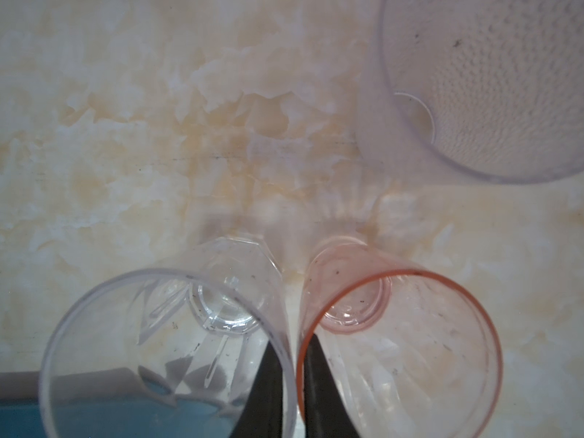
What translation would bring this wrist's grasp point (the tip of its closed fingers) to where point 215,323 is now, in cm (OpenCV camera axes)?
(-5.3, 2.1, 7.8)

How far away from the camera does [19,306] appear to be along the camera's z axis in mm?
187

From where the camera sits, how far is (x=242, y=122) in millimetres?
167

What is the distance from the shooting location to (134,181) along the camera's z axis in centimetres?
17.5

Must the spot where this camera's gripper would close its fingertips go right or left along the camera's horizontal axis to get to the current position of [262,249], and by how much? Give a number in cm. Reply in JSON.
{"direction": "left", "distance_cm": 2.0}

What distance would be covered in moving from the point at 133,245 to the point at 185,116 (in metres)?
0.093

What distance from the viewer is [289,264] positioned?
170mm

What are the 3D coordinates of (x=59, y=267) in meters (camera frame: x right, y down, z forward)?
(-0.170, 0.033, 0.183)

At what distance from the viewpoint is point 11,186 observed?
18.3 cm

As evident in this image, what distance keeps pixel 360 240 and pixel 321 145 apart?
0.065 meters

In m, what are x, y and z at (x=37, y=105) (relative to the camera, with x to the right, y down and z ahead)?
(-0.186, -0.078, 0.178)

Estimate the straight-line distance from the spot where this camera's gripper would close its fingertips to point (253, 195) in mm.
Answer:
99

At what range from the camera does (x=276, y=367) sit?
0.078 m

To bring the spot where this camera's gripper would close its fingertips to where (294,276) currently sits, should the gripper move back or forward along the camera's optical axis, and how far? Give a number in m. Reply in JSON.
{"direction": "forward", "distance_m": 0.074}

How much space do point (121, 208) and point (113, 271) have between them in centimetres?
4.3

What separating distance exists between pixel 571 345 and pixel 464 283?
0.248 feet

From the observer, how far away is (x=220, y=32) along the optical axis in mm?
165

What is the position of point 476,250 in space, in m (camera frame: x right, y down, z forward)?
(0.121, 0.019, 0.160)

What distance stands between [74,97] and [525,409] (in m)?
0.367

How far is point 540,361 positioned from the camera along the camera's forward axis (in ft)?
0.531

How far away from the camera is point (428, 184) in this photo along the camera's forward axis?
0.159m

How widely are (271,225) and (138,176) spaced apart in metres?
0.100
